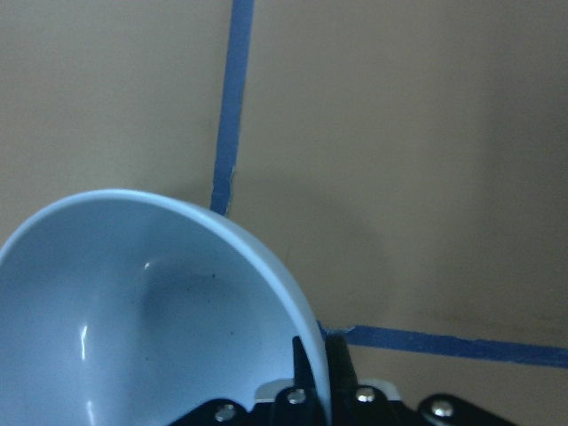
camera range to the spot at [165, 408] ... 7.5 inches
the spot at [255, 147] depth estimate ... 7.9 inches
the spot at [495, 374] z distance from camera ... 8.0 inches
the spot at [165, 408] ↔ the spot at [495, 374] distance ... 6.3 inches
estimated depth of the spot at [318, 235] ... 7.9 inches
